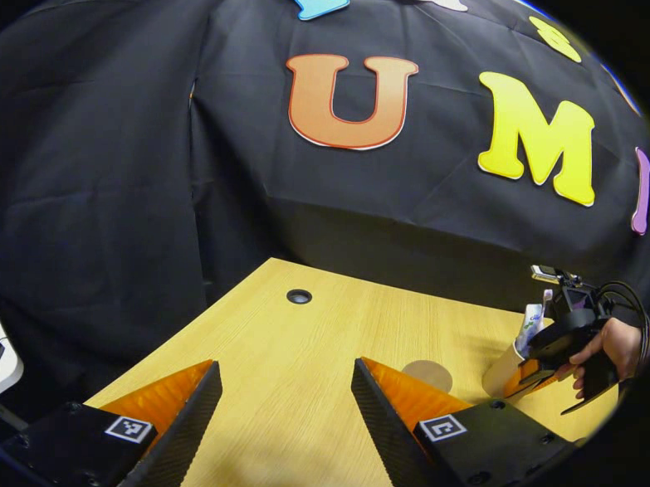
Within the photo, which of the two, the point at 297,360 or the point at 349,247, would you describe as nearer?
the point at 297,360

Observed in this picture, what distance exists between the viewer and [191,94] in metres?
0.563

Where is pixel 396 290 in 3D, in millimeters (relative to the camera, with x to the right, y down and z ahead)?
(165, 120, 585)

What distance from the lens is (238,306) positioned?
44.8cm

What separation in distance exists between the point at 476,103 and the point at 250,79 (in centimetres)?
57.3

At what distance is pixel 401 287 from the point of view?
634 mm

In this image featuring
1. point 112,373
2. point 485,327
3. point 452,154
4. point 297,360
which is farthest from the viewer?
point 112,373

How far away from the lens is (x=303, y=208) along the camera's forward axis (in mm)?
634

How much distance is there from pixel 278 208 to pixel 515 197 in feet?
1.920

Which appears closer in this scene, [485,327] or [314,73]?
[485,327]

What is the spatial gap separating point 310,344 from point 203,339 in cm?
16.4

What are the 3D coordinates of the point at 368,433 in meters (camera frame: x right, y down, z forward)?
(0.059, 0.245, 0.229)

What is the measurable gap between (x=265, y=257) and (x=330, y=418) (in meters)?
0.555

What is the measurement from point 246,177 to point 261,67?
36.3 cm

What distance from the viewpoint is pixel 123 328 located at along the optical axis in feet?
1.986

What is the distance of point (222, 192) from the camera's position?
0.670 meters

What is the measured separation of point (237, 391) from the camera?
268 millimetres

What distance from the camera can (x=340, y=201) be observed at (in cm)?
61.1

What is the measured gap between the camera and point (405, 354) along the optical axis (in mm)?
377

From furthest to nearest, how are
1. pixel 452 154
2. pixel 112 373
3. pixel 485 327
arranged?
pixel 112 373 → pixel 452 154 → pixel 485 327

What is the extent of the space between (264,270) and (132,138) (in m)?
0.524

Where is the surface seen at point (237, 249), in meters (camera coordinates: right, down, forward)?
(-0.250, 0.018, 0.726)

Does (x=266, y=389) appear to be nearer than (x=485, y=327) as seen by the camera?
Yes
